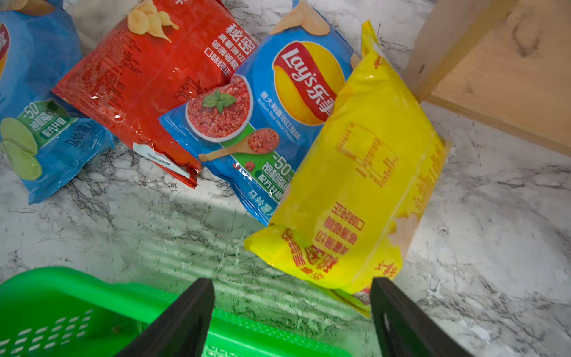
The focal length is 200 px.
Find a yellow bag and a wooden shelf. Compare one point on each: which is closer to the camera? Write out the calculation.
Yellow bag: pixel (364, 173), depth ≈ 14.9 cm
Wooden shelf: pixel (510, 77), depth ≈ 18.5 cm
Compare the depths: 14.9 < 18.5
Closer to the camera: yellow bag
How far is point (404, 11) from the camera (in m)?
0.29
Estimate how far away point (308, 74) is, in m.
0.20
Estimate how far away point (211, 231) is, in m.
0.25
